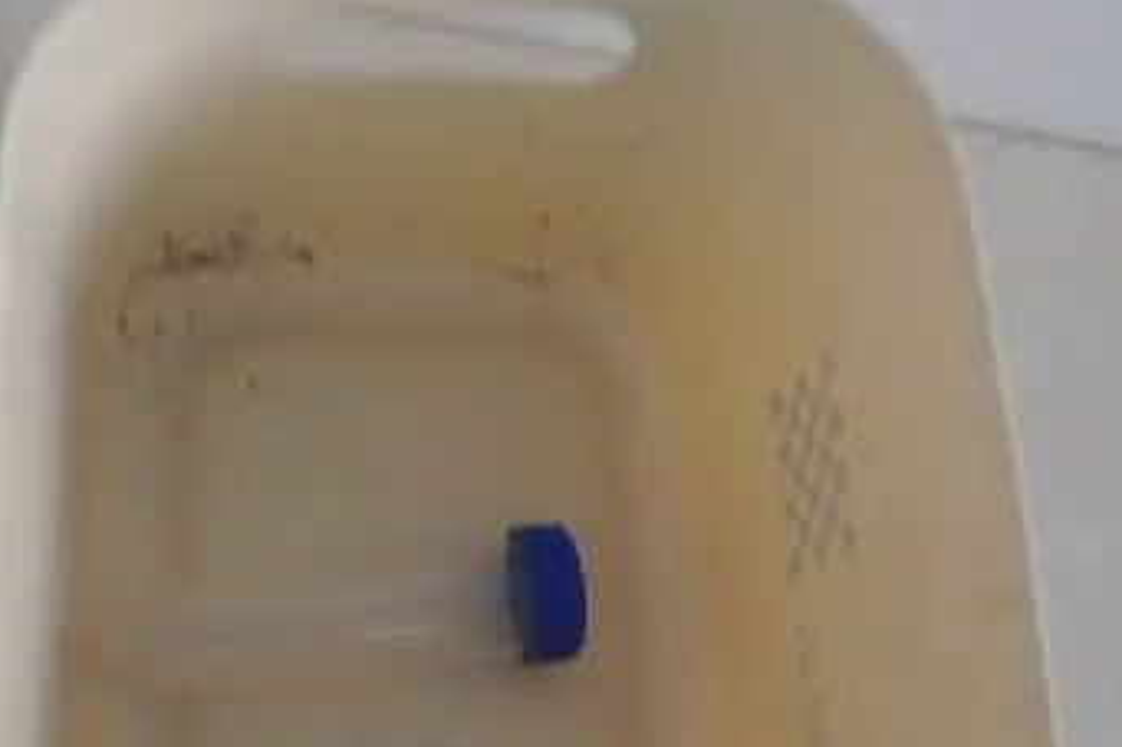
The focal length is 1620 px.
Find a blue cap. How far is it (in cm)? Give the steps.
Pixel: (544, 577)
Endpoints: (538, 523), (555, 660)
Size in pixels = √((555 - 538)² + (660 - 523)²) = 138 px
True size ≈ 3.4 cm
Distance from the camera = focal length · true size / size in pixels = 1620 · 3.4 / 138 = 39.9 cm
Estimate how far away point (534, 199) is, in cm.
39.3
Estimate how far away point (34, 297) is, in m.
0.33
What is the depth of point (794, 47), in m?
0.32
